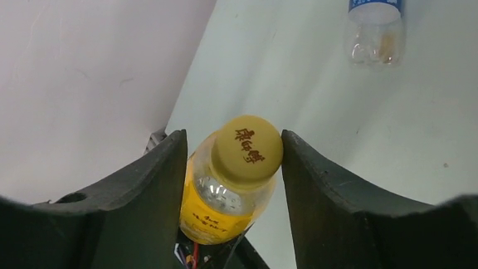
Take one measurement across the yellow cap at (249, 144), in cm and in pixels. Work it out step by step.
True size: about 3.1 cm
Opposite edges: (237, 186), (258, 117)
Size in pixels = sqrt((258 - 237)^2 + (186 - 117)^2) = 72 px
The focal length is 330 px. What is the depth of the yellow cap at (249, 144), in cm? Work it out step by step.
Distance = focal length * true size / size in pixels = 330 * 3.1 / 72 = 14.2 cm
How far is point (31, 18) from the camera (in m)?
0.641
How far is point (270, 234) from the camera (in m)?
0.482
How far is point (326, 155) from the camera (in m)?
0.436
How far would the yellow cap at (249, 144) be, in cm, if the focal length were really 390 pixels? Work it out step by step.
Distance = focal length * true size / size in pixels = 390 * 3.1 / 72 = 16.8 cm
